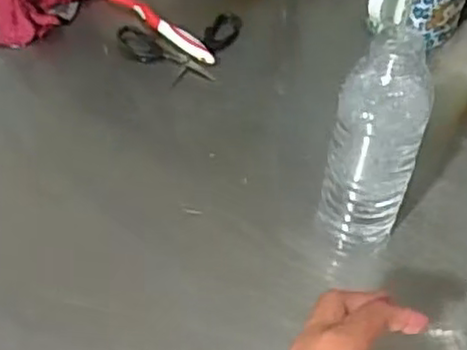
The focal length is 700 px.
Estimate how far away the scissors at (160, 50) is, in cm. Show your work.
Edges: (117, 40), (242, 24)
Real size across the line of sight ~ 12.5 cm
Size in pixels = sqrt((242 - 117)**2 + (40 - 24)**2) = 126 px
Distance from the camera = focal length * real size / size in pixels = 700 * 12.5 / 126 = 69.4 cm
